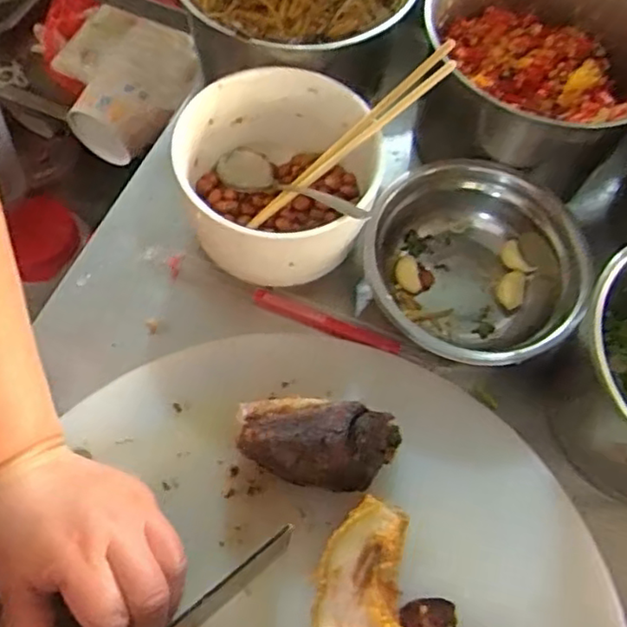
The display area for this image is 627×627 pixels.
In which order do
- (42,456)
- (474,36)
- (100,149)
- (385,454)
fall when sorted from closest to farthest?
(42,456), (385,454), (474,36), (100,149)

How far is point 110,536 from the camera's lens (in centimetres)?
31.7

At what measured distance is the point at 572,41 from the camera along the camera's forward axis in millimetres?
510

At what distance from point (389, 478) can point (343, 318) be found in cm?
12.1

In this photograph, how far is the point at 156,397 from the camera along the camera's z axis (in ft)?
1.380

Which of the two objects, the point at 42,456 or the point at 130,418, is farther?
the point at 130,418

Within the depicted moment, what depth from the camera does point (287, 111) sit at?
1.548 ft

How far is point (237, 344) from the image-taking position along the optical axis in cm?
44.2

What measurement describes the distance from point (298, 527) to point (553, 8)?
44.7 centimetres

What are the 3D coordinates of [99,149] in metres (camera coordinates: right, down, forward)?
(-0.305, -0.234, 0.929)

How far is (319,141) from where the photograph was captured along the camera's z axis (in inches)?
19.32

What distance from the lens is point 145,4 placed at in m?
0.717

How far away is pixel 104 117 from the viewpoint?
85.6 cm

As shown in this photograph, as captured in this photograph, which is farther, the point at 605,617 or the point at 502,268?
the point at 502,268

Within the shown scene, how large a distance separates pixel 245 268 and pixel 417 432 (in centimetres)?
15.8

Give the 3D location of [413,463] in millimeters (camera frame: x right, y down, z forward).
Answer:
(63, 94, 409)

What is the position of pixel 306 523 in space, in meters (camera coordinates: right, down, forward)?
(-0.004, 0.126, 0.391)

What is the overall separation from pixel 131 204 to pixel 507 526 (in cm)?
35.6

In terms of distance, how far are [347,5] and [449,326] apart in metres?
0.280

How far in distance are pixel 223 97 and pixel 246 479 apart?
10.22 inches

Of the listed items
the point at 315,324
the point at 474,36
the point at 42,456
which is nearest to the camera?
the point at 42,456

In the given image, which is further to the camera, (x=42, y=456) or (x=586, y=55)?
(x=586, y=55)

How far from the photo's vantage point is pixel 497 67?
0.513 m
